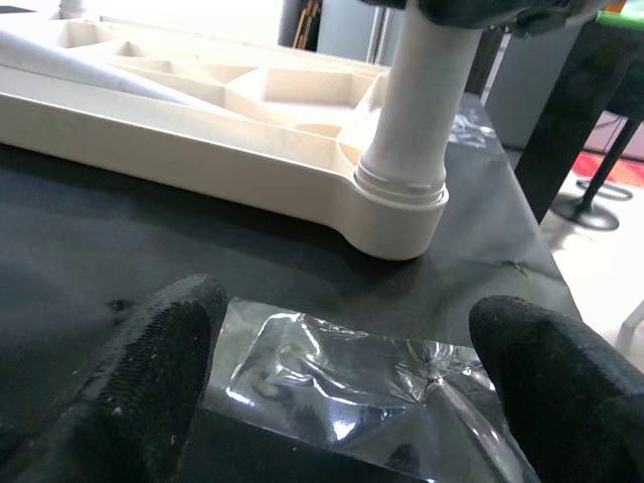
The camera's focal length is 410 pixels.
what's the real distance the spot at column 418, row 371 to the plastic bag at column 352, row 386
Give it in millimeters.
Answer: about 30 millimeters
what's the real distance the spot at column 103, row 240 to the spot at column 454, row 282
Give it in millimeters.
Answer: about 190 millimeters
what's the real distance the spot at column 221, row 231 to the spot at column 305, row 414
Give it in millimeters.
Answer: about 122 millimeters
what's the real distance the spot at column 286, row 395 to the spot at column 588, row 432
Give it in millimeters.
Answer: about 107 millimeters
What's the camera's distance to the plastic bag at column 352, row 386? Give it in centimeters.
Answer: about 15.9 centimeters
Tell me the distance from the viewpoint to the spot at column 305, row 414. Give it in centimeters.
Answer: about 14.7 centimeters
